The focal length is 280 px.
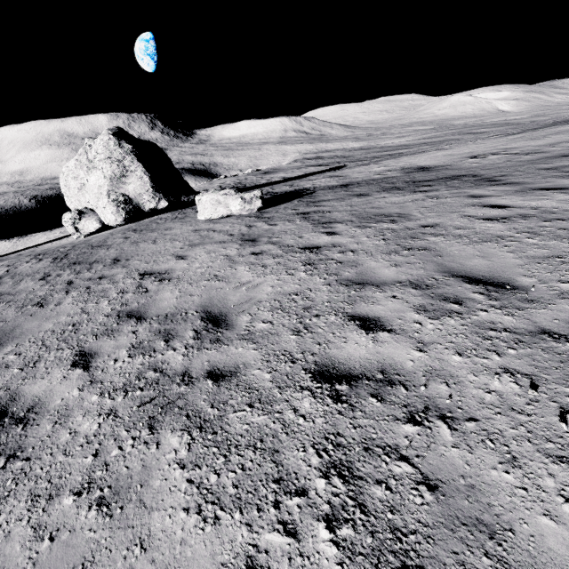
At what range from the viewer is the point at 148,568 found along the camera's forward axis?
6.09 ft

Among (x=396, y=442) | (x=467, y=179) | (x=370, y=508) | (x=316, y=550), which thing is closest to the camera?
(x=316, y=550)

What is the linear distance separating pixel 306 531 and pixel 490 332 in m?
2.81

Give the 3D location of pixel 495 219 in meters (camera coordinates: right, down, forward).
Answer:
(4.69, -1.45, 6.31)

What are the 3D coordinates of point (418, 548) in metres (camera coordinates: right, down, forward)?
(0.81, 1.60, 1.72)

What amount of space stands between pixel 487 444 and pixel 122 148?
21256 mm

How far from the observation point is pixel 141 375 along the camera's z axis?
3.61 metres

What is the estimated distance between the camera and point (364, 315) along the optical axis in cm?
395

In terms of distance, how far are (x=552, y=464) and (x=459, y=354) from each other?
3.80 feet

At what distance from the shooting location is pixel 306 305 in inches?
175

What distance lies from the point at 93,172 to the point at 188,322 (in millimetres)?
17646

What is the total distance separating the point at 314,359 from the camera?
3.34m

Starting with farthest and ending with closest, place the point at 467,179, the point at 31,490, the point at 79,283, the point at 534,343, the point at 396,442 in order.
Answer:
the point at 467,179 → the point at 79,283 → the point at 534,343 → the point at 31,490 → the point at 396,442

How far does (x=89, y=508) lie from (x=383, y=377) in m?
2.78

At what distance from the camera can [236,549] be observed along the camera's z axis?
1.87m

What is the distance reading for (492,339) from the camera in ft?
10.3

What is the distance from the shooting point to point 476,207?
724cm

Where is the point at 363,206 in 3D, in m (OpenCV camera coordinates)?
(2.67, -2.64, 9.66)

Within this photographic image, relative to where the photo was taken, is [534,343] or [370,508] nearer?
[370,508]

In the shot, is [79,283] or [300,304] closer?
[300,304]

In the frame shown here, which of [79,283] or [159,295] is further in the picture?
[79,283]

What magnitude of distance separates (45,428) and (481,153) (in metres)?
19.5

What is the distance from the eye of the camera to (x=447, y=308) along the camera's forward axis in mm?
3758
